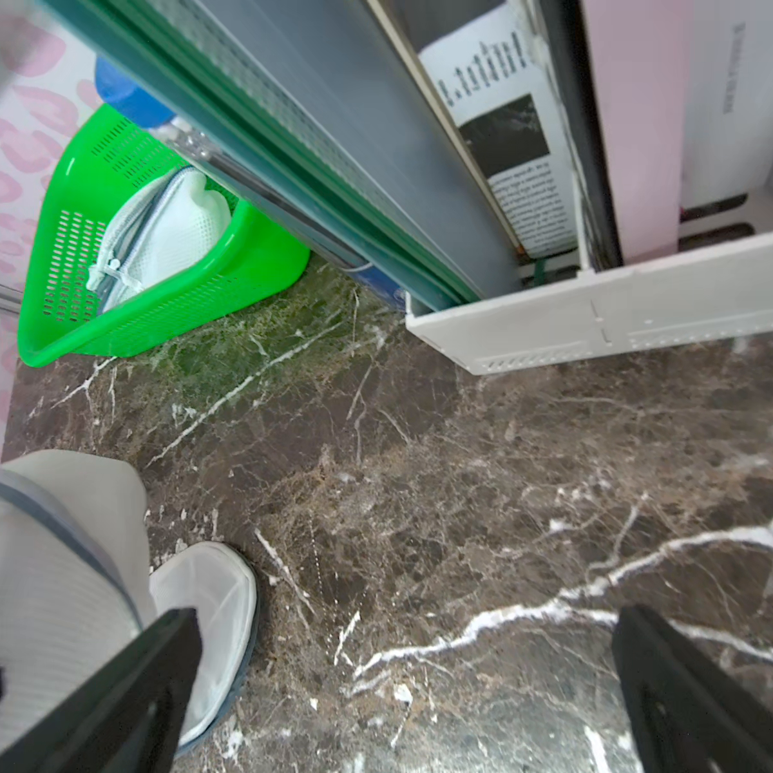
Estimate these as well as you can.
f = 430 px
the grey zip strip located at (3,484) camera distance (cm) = 21.7
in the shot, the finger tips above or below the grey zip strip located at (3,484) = below
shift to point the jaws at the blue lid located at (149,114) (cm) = 9.3 left, 10.1 up
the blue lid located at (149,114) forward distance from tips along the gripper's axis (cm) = 12.0
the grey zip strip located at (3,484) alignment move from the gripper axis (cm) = 20.1 left, 5.0 down
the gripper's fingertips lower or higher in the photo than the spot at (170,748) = higher
